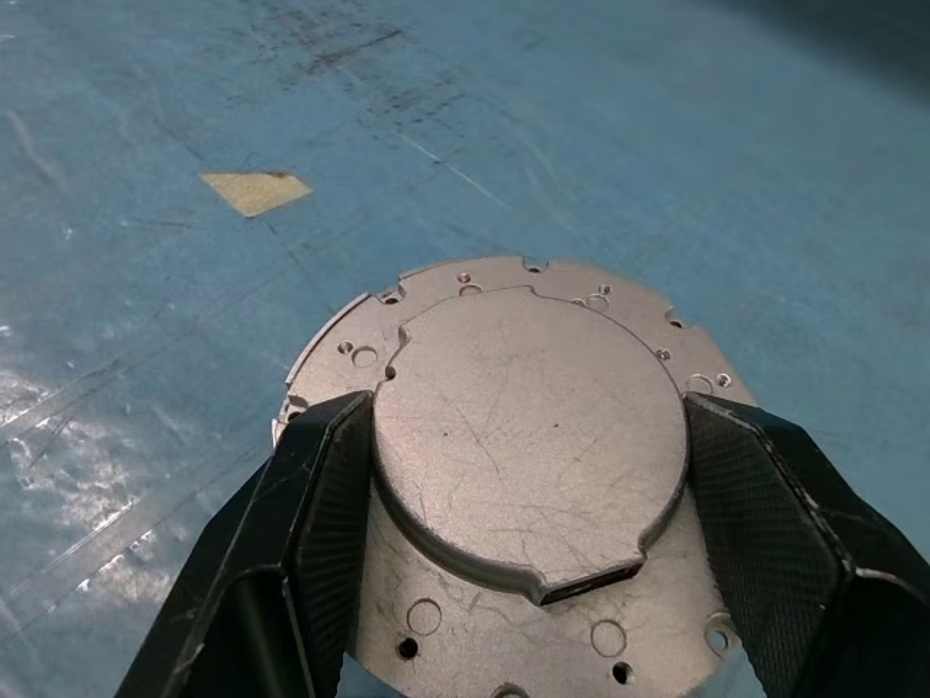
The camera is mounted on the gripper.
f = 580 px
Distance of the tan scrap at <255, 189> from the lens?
18.3 centimetres
